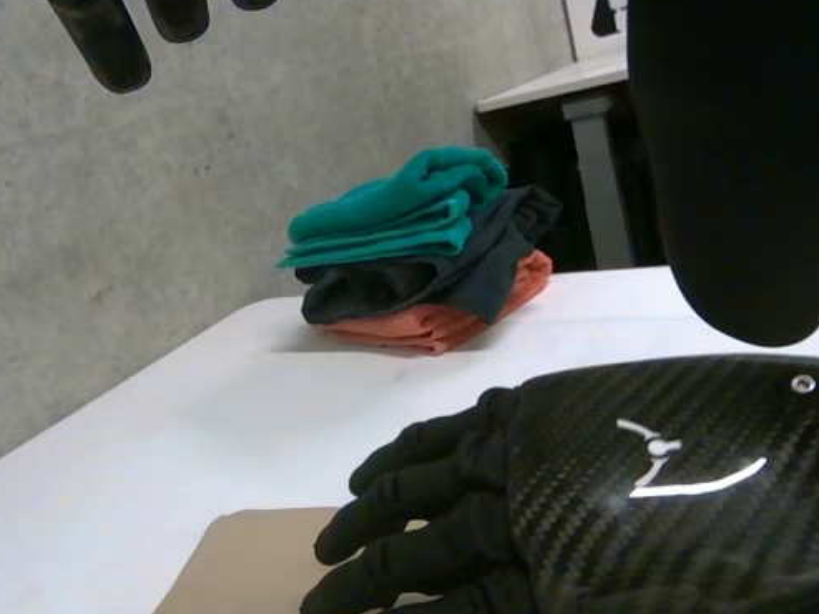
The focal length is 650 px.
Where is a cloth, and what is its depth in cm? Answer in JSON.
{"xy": [470, 281], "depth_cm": 58.0}
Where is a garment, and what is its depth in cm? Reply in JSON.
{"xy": [427, 198], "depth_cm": 58.8}
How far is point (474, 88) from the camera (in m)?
1.78
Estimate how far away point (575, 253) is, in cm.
195.7
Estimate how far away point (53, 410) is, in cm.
71.5
